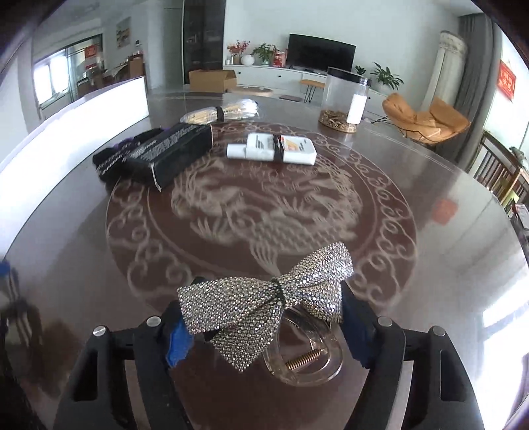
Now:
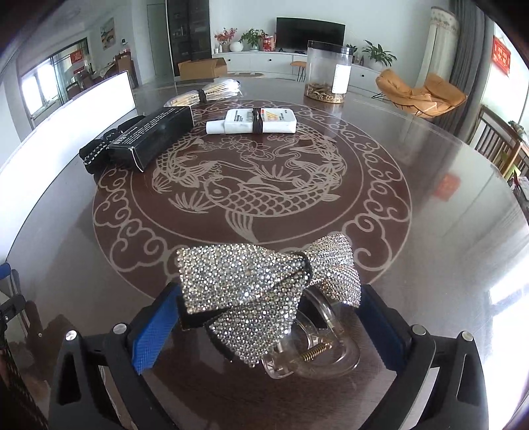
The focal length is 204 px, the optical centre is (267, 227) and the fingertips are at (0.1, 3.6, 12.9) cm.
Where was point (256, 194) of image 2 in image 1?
[279, 228]
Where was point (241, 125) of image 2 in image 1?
[263, 152]
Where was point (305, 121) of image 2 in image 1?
[322, 152]
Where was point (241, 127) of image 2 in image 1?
[263, 154]
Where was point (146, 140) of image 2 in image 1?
[167, 158]
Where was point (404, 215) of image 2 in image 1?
[411, 253]
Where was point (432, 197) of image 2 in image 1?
[431, 223]
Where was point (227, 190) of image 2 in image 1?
[251, 222]
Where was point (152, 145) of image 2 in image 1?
[172, 164]
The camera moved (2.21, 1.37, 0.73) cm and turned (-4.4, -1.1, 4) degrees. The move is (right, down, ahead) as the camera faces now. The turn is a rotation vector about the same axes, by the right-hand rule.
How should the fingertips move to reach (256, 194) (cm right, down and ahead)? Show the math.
Same point in image 1: (279, 228)
Lens distortion: small
Without the rotation = (279, 228) rotated by (4.4, 1.1, -4) degrees = (282, 211)
Disparity in x = 282 - 256 = 26 px
Pixels from centre = 282 - 267 = 15 px
Depth = (focal length × move right - pixels from centre × move ahead) / disparity = (204 × 2.21 - 15 × 0.73) / 26 = (450.84 - 10.95) / 26 = 439.89 / 26 = 16.9 cm
Right of the camera = (x - centre x) × depth / focal length = (256 - 267) × 16.9 / 204 = -0.9 cm
Down from the camera = (y - centre y) × depth / focal length = (194 - 227) × 16.9 / 204 = -2.7 cm
Offset = (right, down, depth) - fingertips = (-0.9, -2.7, 16.9) - (0.1, 3.6, 12.9) = (-1.0, -6.3, 4.0) cm
Between the fingers? no
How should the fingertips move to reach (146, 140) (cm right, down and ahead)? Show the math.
Same point in image 1: (167, 158)
Lens distortion: too large to triangulate
Depth ≈ 17.1 cm
Right of the camera ≈ -12.6 cm
Down from the camera ≈ -9.1 cm
Offset = (right, down, depth) - fingertips = (-12.6, -9.1, 17.1) - (0.1, 3.6, 12.9) = (-12.7, -12.7, 4.2) cm
Between the fingers? no
